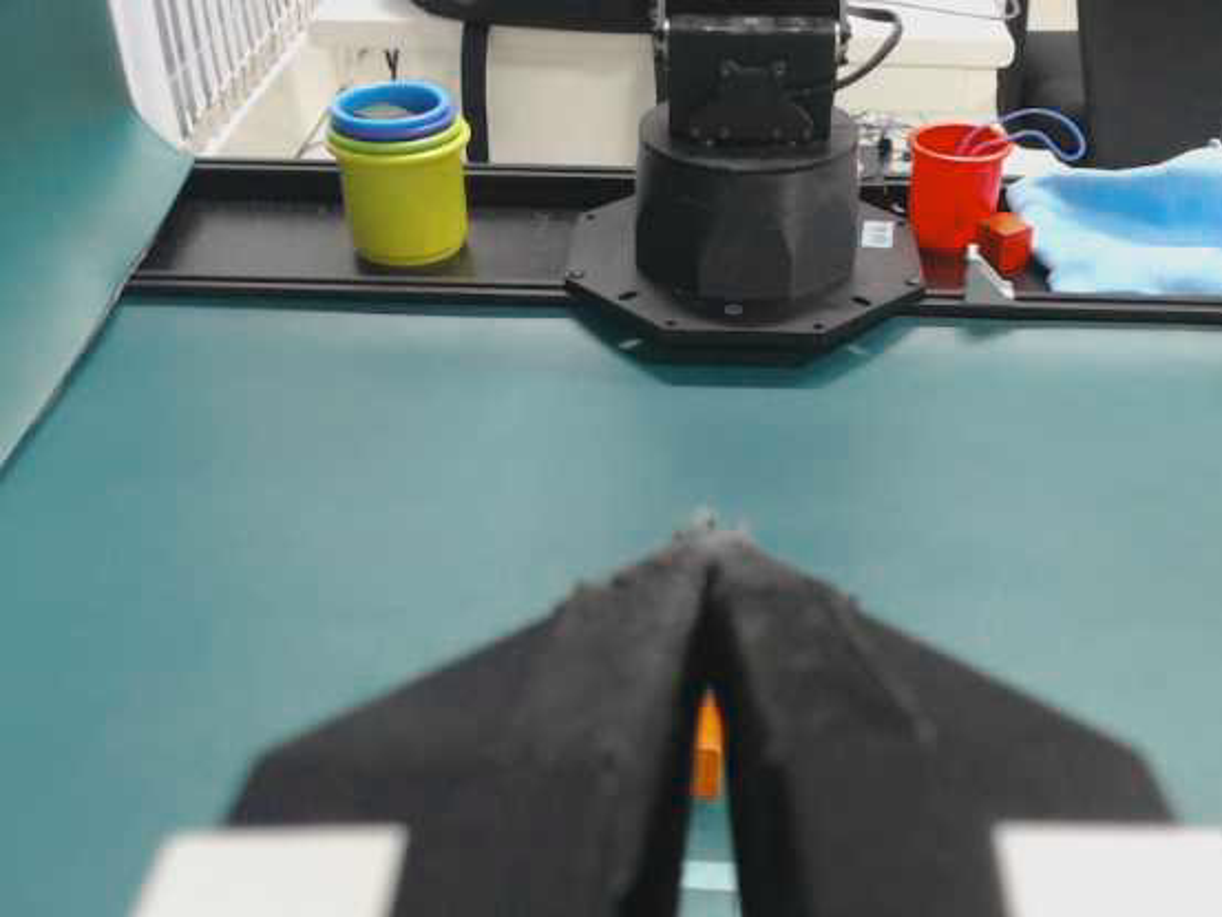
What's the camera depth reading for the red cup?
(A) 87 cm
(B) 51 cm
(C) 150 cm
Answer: (A)
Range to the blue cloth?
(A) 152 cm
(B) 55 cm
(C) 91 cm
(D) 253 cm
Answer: (C)
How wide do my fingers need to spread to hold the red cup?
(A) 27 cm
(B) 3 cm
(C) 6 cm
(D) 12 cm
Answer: (C)
